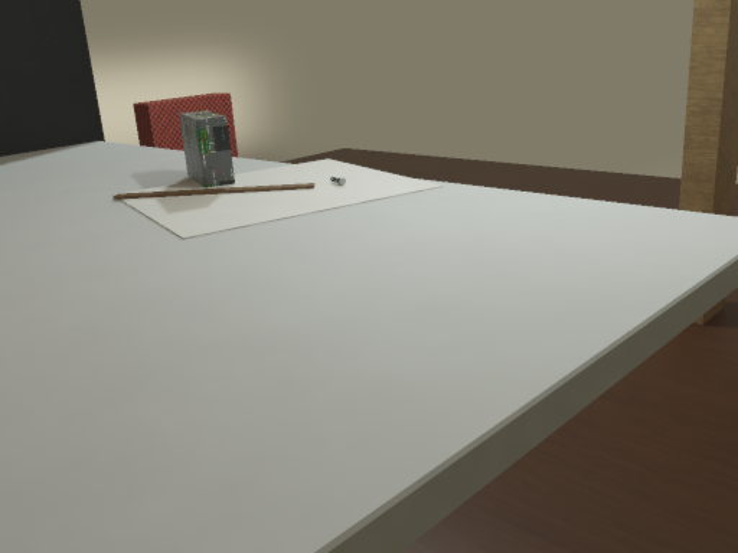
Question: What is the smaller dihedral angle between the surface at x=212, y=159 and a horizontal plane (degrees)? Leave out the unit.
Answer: 90

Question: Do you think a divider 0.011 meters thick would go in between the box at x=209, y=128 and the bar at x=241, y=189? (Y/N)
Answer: Y

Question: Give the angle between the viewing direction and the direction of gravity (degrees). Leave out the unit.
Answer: 71

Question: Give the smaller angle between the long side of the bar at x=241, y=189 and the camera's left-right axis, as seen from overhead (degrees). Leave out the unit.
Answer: 2

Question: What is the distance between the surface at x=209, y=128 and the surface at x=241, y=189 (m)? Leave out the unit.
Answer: 0.092

